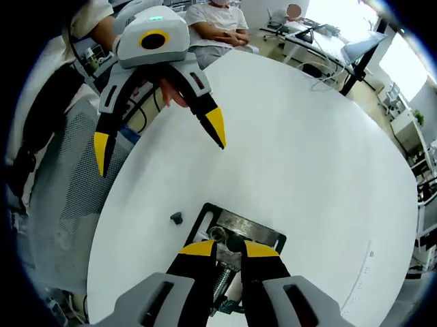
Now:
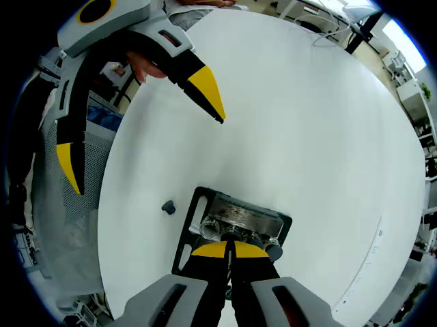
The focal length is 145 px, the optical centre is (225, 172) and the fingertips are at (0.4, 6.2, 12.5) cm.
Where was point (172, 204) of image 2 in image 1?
[181, 215]
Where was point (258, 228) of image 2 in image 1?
[258, 238]
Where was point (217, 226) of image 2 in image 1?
[223, 233]
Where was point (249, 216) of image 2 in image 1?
[251, 227]
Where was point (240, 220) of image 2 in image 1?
[243, 229]
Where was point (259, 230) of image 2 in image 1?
[259, 240]
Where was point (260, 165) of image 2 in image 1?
[259, 188]
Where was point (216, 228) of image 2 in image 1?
[223, 234]
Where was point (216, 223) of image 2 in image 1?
[222, 230]
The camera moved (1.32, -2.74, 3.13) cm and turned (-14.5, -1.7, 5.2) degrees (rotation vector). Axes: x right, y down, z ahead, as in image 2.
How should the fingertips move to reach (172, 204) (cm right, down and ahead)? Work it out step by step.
In image 1: (181, 215)
Lens distortion: small
With the camera's turn undone = (181, 215) rotated by (14.5, 1.7, -5.2) degrees = (190, 180)
Parallax in y = 180 - 204 = -24 px
Pixels from centre = 180 - 172 = 8 px
Depth = (focal length * move down - pixels from centre * move ahead) / parallax = (145 * (-2.74) - 8 * 3.13) / (-24) = (-397.3 - 25.04) / (-24) = -422.34 / (-24) = 17.6 cm
Right of the camera: about -6.8 cm
Down from the camera: about 4.1 cm
From the fingertips = (right, down, depth) - fingertips = (-6.8, 4.1, 17.6) - (0.4, 6.2, 12.5) = (-7.2, -2.1, 5.1) cm
If I closed now, would that point be between the fingertips? no
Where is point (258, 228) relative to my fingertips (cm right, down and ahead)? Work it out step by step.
In image 1: (258, 238)
Lens distortion: small
With the camera's turn undone = (258, 238) rotated by (14.5, 1.7, -5.2) degrees = (264, 195)
Parallax in y = 195 - 228 = -33 px
Pixels from centre = 195 - 172 = 23 px
Depth = (focal length * move down - pixels from centre * move ahead) / parallax = (145 * (-2.74) - 23 * 3.13) / (-33) = (-397.3 - 71.99) / (-33) = -469.29 / (-33) = 14.2 cm
Right of the camera: about 3.5 cm
Down from the camera: about 5.9 cm
From the fingertips = (right, down, depth) - fingertips = (3.5, 5.9, 14.2) - (0.4, 6.2, 12.5) = (3.1, -0.3, 1.7) cm
If I closed now, would that point be between the fingertips? no
